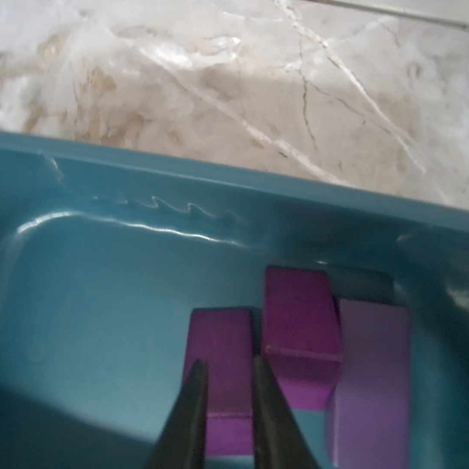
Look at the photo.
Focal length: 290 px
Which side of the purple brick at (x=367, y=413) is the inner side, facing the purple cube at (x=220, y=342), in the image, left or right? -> left
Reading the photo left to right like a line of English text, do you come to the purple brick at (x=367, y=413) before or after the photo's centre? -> after
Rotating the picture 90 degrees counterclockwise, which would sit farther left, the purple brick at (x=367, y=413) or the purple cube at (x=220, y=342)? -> the purple cube
